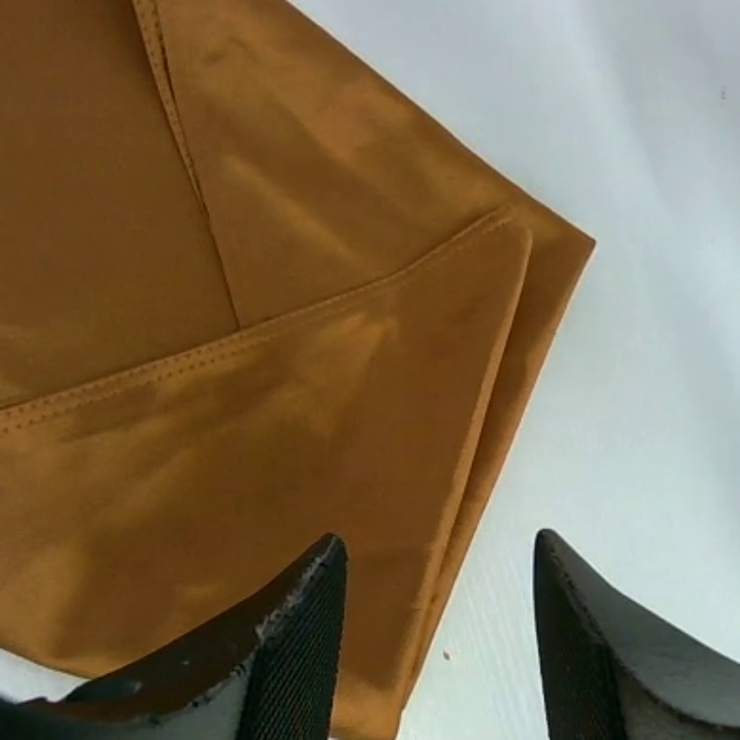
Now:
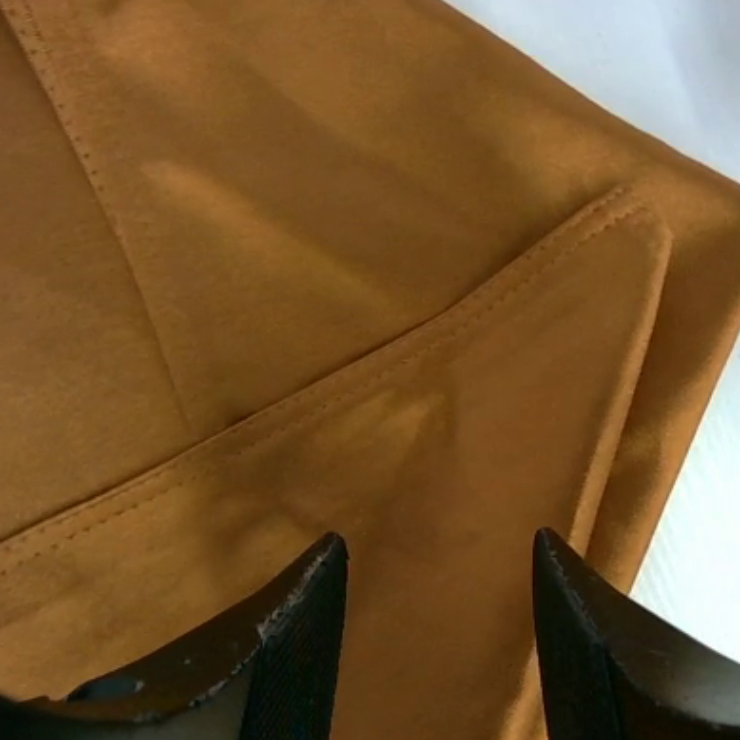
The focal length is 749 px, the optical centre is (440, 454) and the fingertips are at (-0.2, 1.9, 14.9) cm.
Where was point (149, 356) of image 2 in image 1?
[213, 271]
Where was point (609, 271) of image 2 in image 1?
[496, 254]
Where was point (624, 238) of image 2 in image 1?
[506, 235]
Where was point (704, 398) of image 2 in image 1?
[547, 342]
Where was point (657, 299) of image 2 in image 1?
[523, 274]
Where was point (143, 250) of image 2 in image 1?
[217, 207]
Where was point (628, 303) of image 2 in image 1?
[506, 275]
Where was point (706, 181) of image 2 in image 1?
[547, 215]
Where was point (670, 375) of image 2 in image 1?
[527, 329]
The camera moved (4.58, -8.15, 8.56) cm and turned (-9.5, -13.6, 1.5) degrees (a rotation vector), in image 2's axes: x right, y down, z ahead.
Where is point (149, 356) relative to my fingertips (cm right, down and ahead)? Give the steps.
In image 1: (213, 271)
Lens distortion: small
With the camera's turn undone = (213, 271) rotated by (9.5, 13.6, -1.5) degrees = (384, 147)
Parallax in x = 384 − 149 = 235 px
Pixels from centre = 384 − 440 = -56 px
Depth = (focal length × move right − pixels from centre × move ahead) / parallax = (749 × 4.58 − (-56) × 8.56) / 235 = (3430.42 − (-479.36)) / 235 = 3909.78 / 235 = 16.6 cm
Right of the camera = (x − centre x) × depth / focal length = (149 − 440) × 16.6 / 749 = -6.4 cm
Down from the camera = (y − centre y) × depth / focal length = (356 − 454) × 16.6 / 749 = -2.2 cm
Offset = (right, down, depth) − fingertips = (-6.4, -2.2, 16.6) − (-0.2, 1.9, 14.9) = (-6.2, -4.1, 1.7) cm
Between the fingers? no
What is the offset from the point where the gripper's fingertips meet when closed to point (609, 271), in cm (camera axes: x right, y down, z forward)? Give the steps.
In image 1: (496, 254)
Lens distortion: small
With the camera's turn undone = (496, 254) rotated by (9.5, 13.6, -1.5) degrees = (684, 95)
Parallax in y = 95 − 271 = -176 px
Pixels from centre = 95 − 454 = -359 px
Depth = (focal length × move down − pixels from centre × move ahead) / parallax = (749 × (-8.15) − (-359) × 8.56) / (-176) = (-6104.35 − (-3073.04)) / (-176) = -3031.31 / (-176) = 17.2 cm
Right of the camera = (x − centre x) × depth / focal length = (609 − 440) × 17.2 / 749 = 3.9 cm
Down from the camera = (y − centre y) × depth / focal length = (271 − 454) × 17.2 / 749 = -4.2 cm
Offset = (right, down, depth) − fingertips = (3.9, -4.2, 17.2) − (-0.2, 1.9, 14.9) = (4.1, -6.1, 2.3) cm
Between the fingers? no
